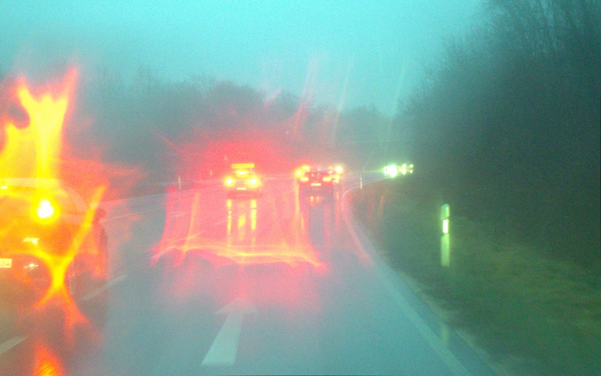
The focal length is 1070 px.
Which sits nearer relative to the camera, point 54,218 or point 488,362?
point 488,362

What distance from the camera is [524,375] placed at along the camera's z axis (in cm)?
818

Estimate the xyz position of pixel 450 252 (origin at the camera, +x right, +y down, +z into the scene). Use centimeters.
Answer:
(230, 102, 1615)

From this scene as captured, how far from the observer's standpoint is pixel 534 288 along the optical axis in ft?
44.5

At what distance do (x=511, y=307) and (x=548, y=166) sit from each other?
22.9m

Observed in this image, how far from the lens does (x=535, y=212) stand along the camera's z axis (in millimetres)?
31210

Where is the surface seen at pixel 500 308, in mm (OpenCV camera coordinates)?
(2252, 1370, 11962)

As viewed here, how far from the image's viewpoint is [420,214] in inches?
640

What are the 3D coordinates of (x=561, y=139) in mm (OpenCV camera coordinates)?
(6926, -1159, 28259)

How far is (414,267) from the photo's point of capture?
17.3 meters

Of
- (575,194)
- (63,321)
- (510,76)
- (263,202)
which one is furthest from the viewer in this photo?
(263,202)

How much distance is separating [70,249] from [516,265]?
25.5 ft

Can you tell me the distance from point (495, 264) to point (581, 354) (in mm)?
7577

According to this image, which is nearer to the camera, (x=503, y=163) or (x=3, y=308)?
(x=3, y=308)

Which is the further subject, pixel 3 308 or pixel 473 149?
pixel 473 149

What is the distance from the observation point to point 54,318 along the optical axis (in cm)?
1131

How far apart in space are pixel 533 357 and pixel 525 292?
14.2 feet

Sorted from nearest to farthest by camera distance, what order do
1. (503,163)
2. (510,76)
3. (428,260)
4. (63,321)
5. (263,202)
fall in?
(63,321)
(428,260)
(503,163)
(510,76)
(263,202)

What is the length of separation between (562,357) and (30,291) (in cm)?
558

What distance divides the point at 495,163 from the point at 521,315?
2999 centimetres

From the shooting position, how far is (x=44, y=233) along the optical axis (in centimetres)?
1134

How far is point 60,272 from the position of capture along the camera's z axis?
37.5 feet

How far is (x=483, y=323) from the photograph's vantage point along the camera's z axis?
35.9 feet
